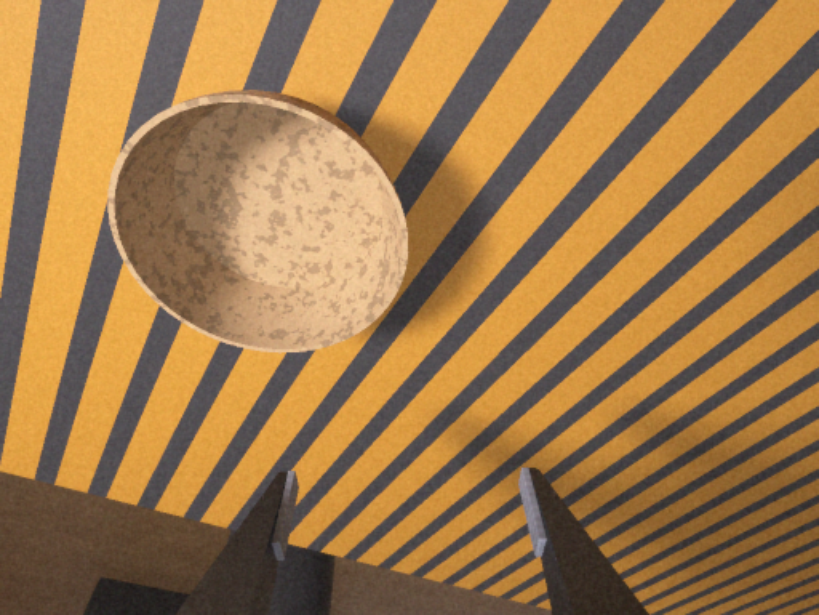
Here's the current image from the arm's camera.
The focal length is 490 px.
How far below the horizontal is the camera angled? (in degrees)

52

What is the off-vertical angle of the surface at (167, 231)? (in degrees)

17

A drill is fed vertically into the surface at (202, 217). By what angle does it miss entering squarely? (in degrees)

0

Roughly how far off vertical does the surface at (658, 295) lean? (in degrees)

90

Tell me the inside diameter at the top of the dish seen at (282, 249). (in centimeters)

6

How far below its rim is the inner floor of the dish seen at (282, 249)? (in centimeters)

2

